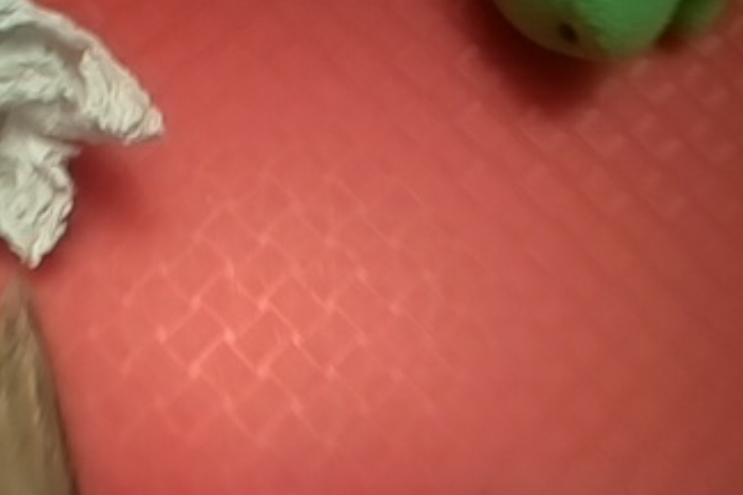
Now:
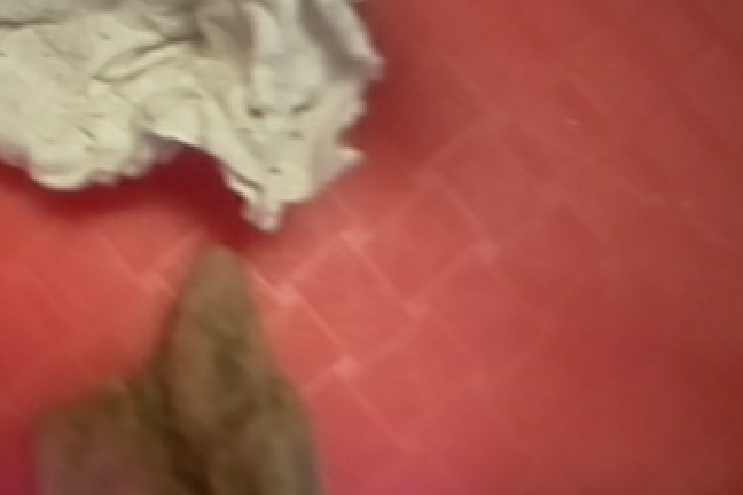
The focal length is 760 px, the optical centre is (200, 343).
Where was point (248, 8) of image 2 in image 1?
[12, 168]
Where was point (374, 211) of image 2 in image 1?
[103, 255]
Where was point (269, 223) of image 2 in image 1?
[34, 265]
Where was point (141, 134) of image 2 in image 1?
out of view
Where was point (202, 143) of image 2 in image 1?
out of view
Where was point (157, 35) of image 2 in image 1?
out of view
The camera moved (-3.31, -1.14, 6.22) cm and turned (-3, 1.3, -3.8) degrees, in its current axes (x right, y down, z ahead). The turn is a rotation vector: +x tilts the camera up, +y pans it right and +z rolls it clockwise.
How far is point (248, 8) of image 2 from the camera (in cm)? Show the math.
Same point in image 1: (12, 168)
Lens distortion: small
Without the rotation = (12, 168) rotated by (3, -1.3, 3.8) degrees = (4, 111)
Parallax in x = 4 - 248 = -244 px
Pixels from centre = 4 - 200 = -196 px
Depth = (focal length · move right - pixels from centre · move ahead) / parallax = (760 · (-3.31) - (-196) · 6.22) / (-244) = (-2515.6 - (-1219.12)) / (-244) = -1296.48 / (-244) = 5.3 cm
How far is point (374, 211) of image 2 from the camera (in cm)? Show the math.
Same point in image 1: (103, 255)
Lens distortion: small
Without the rotation = (103, 255) rotated by (3, -1.3, 3.8) degrees = (92, 207)
Parallax in x = 92 - 374 = -282 px
Pixels from centre = 92 - 200 = -108 px
Depth = (focal length · move right - pixels from centre · move ahead) / parallax = (760 · (-3.31) - (-108) · 6.22) / (-282) = (-2515.6 - (-671.76)) / (-282) = -1843.84 / (-282) = 6.5 cm
